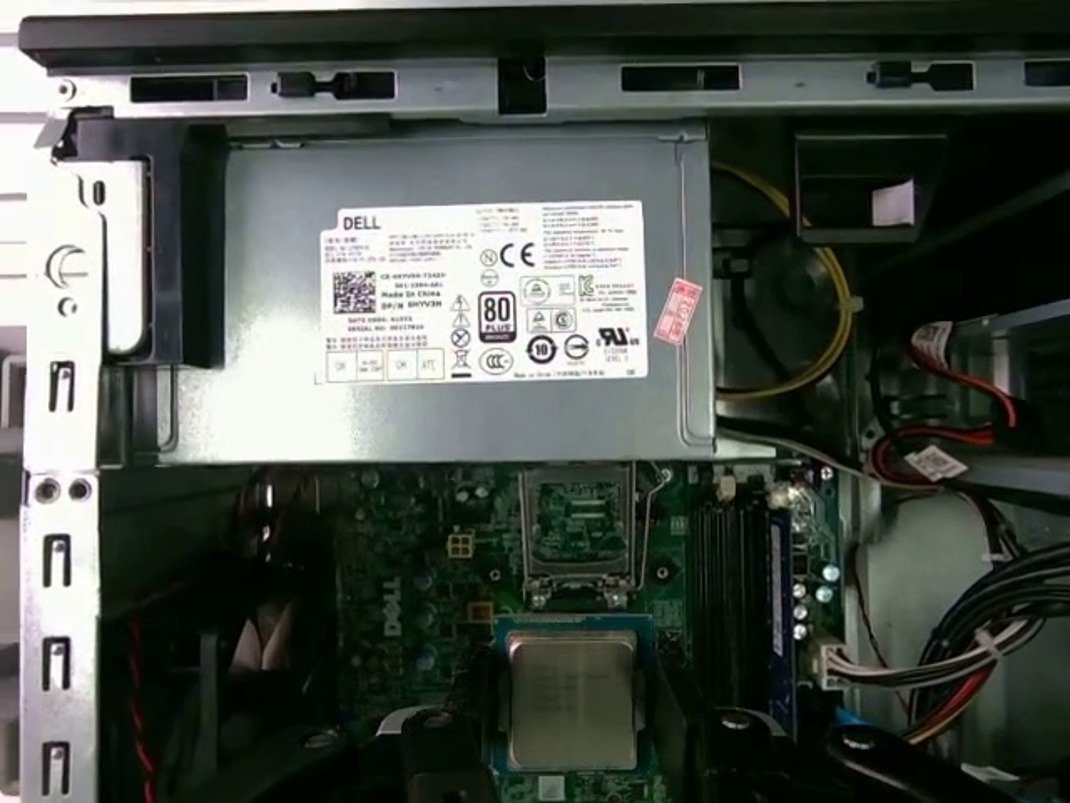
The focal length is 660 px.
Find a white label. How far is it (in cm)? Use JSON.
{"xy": [489, 291], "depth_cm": 15.8}
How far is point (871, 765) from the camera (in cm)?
9.7
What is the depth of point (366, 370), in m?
0.158
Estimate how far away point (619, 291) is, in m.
0.158
